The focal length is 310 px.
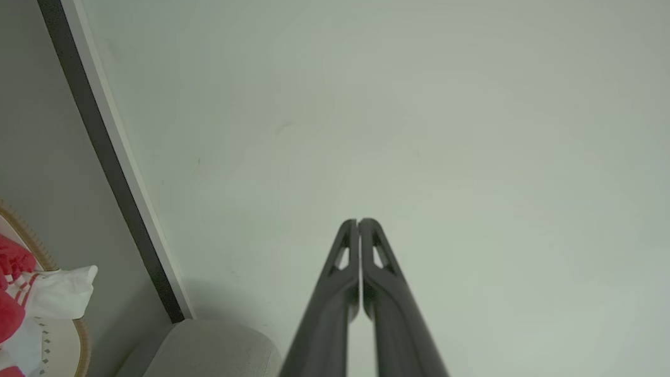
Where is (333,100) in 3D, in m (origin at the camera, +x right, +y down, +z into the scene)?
(-0.003, -0.151, 0.540)

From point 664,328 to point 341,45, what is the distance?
1.097 m

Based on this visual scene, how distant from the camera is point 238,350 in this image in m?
0.637

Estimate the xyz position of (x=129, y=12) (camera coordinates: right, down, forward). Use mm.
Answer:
(-324, -278, 499)

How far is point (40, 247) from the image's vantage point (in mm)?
353

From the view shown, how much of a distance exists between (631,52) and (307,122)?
1.787 feet

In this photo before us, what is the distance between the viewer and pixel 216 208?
2.196ft

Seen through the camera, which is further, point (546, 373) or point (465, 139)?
point (546, 373)

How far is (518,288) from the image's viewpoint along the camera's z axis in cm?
71.4

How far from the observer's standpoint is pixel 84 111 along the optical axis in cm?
57.9

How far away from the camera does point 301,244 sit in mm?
699

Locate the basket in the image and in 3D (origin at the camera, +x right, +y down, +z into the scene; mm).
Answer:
[77, 342], at (-347, 208, 408)

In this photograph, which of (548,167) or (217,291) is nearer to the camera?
(548,167)

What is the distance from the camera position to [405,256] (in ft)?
2.275

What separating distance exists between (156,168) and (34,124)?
0.192m

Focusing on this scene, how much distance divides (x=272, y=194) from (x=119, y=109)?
315 millimetres

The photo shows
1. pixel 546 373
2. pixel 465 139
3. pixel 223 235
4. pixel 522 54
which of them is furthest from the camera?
pixel 546 373

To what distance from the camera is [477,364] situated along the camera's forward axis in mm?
869
